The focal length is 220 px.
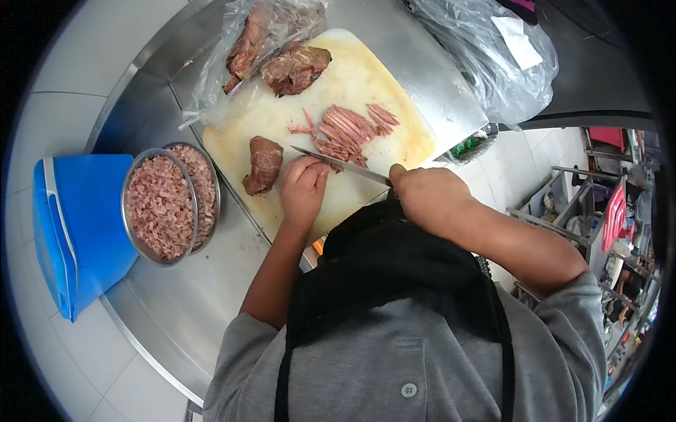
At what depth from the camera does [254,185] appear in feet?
1.226

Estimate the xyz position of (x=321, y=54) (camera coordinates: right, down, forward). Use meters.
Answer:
(-0.030, -0.300, 0.308)

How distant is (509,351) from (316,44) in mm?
542

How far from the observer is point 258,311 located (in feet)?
1.063

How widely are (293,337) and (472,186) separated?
149.0 cm

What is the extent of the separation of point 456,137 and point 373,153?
21.0cm

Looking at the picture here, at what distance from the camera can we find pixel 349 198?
412 millimetres

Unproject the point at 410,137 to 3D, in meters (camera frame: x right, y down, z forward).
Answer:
(0.139, -0.159, 0.381)

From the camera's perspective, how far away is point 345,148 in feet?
1.240

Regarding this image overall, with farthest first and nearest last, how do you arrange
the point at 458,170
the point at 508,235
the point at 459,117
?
the point at 458,170
the point at 459,117
the point at 508,235

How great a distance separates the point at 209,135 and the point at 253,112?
0.374 feet

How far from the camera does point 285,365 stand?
6.52 inches

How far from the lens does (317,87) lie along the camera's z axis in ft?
1.171

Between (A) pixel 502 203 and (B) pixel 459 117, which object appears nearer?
(B) pixel 459 117

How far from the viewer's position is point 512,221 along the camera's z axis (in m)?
0.191

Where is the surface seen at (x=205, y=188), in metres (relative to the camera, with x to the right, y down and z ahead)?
(-0.259, -0.061, 0.364)

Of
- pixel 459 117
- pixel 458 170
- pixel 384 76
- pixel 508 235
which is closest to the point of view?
pixel 508 235

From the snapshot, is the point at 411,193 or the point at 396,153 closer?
the point at 411,193

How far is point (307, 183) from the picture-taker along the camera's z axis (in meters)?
0.343

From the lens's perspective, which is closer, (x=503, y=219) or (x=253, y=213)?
(x=503, y=219)

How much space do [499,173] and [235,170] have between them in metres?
1.591

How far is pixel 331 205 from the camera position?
1.358 feet

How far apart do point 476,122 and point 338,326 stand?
1.660 feet
